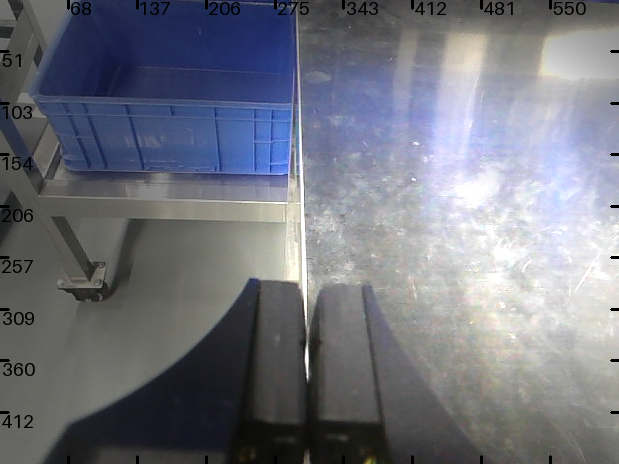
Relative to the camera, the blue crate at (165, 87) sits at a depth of 106 cm.
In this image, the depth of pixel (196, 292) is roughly 120 cm.
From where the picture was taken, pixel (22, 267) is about 124 cm away.
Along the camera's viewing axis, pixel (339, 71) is 39 cm out.
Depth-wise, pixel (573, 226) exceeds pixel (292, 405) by 23 cm.
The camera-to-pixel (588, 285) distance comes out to 28 cm.
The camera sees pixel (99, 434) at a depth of 6 cm.
